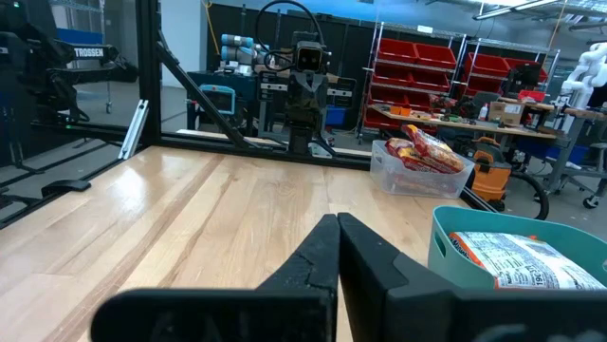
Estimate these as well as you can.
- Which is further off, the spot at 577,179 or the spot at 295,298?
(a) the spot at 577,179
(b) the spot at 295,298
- (a)
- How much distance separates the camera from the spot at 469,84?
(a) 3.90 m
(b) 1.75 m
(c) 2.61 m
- (a)
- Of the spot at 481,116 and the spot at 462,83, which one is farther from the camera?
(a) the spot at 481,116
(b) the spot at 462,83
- (b)
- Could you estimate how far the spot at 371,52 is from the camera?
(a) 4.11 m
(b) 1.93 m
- (a)
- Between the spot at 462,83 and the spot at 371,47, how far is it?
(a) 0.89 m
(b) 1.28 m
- (b)
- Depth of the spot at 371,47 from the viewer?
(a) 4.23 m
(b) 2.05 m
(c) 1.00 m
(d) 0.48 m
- (a)
